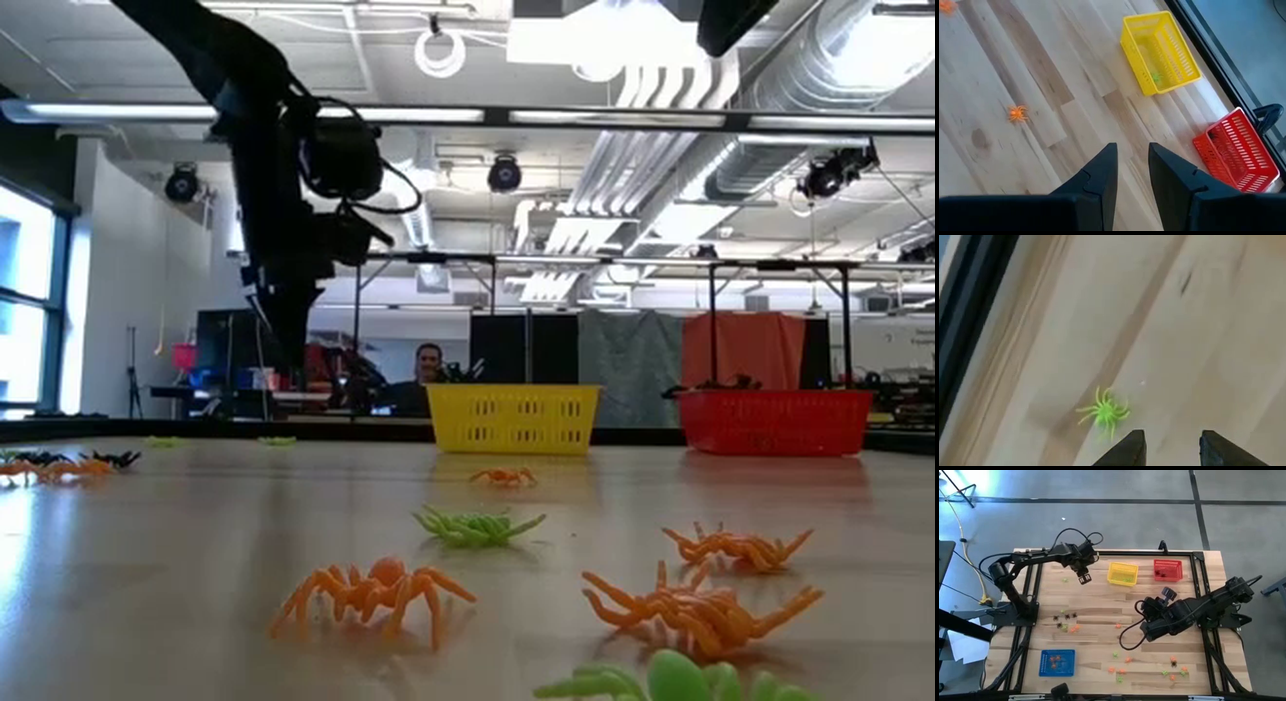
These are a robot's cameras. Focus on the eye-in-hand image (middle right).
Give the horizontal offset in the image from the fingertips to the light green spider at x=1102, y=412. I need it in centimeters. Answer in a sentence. The TCP must translate sideways to align with the light green spider at x=1102, y=412, by 3.9 cm to the left.
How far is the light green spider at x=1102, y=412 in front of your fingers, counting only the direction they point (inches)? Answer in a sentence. The forward distance from the fingertips along the approach axis to the light green spider at x=1102, y=412 is 3.0 in.
